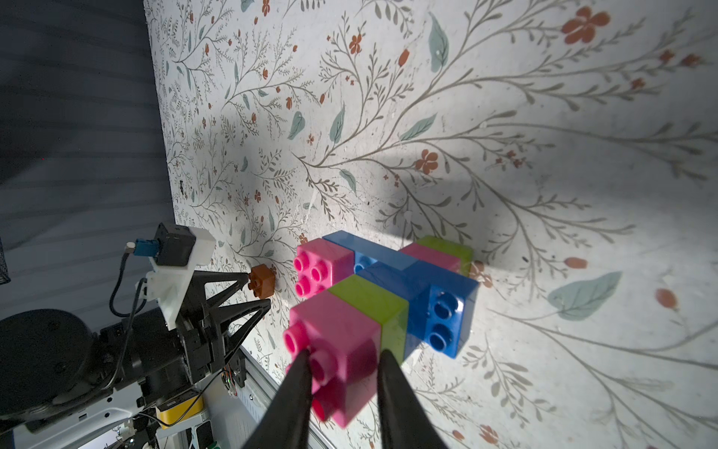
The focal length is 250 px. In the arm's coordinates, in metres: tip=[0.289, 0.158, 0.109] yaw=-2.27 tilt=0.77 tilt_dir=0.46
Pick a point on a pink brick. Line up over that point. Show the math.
Pink brick: pixel (342, 330)
Spot straight below the gripper: (350, 363)
Gap right in the picture ≈ 0.001 m
Gap up in the picture ≈ 0.015 m
Picture right, in the arm's axes = (cos(yaw), sin(yaw)) = (cos(-2.27), sin(-2.27)) = (-0.644, -0.765)
Picture up, in the arm's axes = (-sin(yaw), cos(yaw)) = (0.765, -0.644)
Move = gap right * picture right + gap up * picture up = 0.001 * (-0.644, -0.765) + 0.015 * (0.765, -0.644) = (0.011, -0.010) m
Goal = tip + move = (0.289, 0.158) + (0.011, -0.010) = (0.300, 0.148) m
Distance to move = sqrt(0.011^2 + (-0.010)^2) = 0.015 m
Lined up before the move (within 0.02 m)? 0.015 < 0.02, so yes
